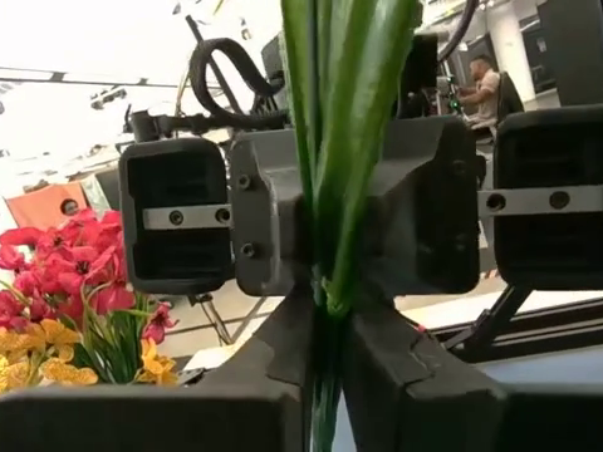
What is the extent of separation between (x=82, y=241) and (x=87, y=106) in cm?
443.9

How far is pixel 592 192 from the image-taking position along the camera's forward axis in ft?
0.454

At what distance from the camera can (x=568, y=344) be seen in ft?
1.647

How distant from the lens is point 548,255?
0.488 ft

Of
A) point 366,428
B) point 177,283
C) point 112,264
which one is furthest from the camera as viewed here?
point 112,264

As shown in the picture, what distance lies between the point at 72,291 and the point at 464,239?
26.1 centimetres

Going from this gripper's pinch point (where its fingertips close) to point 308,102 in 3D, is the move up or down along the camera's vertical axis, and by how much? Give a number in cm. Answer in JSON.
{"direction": "up", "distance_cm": 4.8}

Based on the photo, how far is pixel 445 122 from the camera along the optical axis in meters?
0.127

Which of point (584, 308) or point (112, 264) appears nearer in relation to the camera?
point (112, 264)

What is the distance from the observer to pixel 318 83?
9.1 centimetres

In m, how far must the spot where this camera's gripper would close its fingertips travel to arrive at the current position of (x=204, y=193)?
0.080

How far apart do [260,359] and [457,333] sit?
1.879ft

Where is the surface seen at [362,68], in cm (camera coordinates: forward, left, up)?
(8.4, -1.2, 3.2)

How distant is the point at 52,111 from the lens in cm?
401.0

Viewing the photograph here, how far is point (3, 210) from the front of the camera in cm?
422.9

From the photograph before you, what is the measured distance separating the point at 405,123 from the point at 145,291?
11.8 centimetres

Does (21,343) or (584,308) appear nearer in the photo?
(21,343)

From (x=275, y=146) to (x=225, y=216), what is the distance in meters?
0.040

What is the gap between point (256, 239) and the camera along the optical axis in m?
0.139

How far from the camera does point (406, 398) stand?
59mm

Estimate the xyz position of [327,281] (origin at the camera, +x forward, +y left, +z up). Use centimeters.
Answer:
(9.3, -0.6, -1.3)

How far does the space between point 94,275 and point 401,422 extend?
0.886 ft

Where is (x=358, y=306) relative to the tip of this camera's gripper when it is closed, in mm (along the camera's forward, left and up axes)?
(-19, -6, 2)

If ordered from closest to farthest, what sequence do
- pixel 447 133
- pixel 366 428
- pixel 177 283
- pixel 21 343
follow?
pixel 366 428 < pixel 447 133 < pixel 177 283 < pixel 21 343

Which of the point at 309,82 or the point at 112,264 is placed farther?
the point at 112,264

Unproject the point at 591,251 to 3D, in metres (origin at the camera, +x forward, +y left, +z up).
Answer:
(0.145, -0.102, -0.009)

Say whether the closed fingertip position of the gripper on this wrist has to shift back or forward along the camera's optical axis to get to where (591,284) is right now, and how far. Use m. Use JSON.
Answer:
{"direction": "forward", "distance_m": 0.030}
